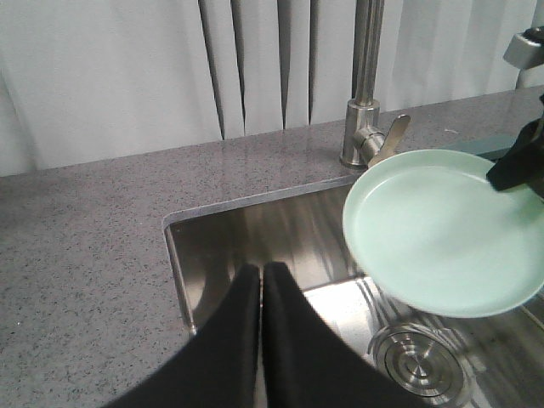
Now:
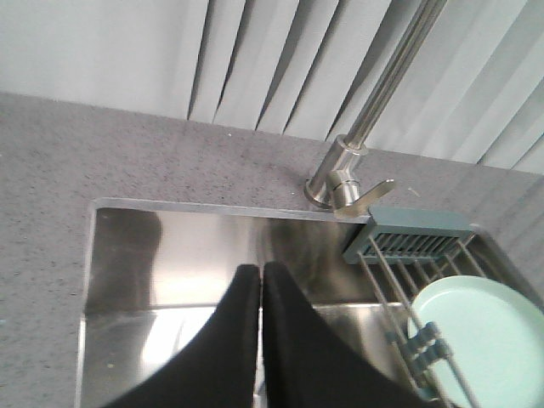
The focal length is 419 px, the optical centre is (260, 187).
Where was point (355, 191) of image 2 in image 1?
[381, 140]
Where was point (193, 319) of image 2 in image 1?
hidden
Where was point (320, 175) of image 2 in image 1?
[347, 141]
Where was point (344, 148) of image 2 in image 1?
[357, 108]
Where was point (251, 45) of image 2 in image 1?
[252, 57]
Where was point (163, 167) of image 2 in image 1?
[212, 179]
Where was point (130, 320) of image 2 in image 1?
hidden
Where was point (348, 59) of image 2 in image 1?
[341, 37]
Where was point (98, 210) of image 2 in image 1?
[170, 225]
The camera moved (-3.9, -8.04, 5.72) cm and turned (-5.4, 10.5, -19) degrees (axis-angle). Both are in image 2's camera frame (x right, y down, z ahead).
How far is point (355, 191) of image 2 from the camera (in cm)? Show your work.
Same point in image 1: (381, 140)
Lens distortion: small
Without the rotation = (381, 140) rotated by (5.4, -10.5, 19) degrees = (318, 131)
Parallax in y = 131 - 191 = -60 px
Pixels from centre = 131 - 187 = -56 px
Depth = (focal length · move down - pixels from centre · move ahead) / parallax = (419 · (-8.04) - (-56) · 5.72) / (-60) = (-3368.76 - (-320.32)) / (-60) = -3048.44 / (-60) = 50.8 cm
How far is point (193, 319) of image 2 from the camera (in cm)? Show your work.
Same point in image 1: hidden, so can't triangulate
Estimated depth ≈ 59.8 cm
